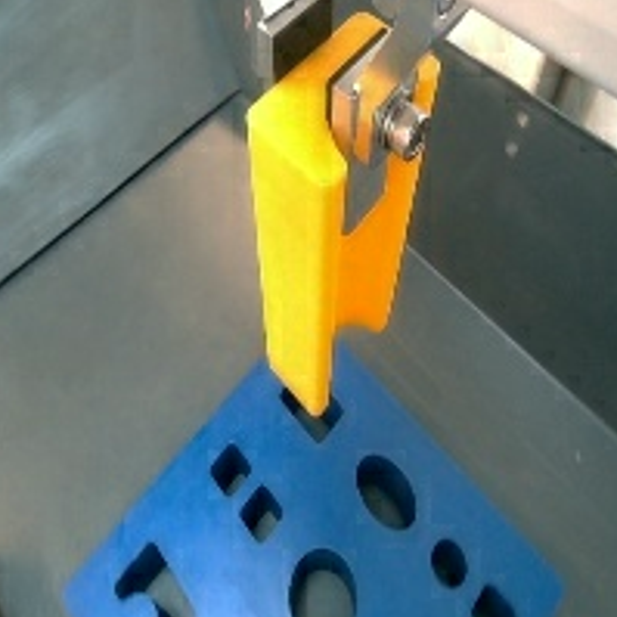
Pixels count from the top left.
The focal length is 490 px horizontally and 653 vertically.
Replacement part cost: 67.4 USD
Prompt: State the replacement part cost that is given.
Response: The replacement part costs 67.4 USD.

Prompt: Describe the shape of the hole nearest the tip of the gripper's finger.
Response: The hole is rectangular.

Prompt: So how far away from us is the point at pixel (330, 547) in this picture? Give it in cm.
Response: It's 32.1 centimeters away.

Prompt: how far apart the point at pixel (330, 547) and the point at (327, 249)
Give it in cm.
Response: Looks like 23.0 centimeters.

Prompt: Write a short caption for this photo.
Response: Gripper finger above a blue cutout board

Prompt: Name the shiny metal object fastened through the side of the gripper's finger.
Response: A bolt

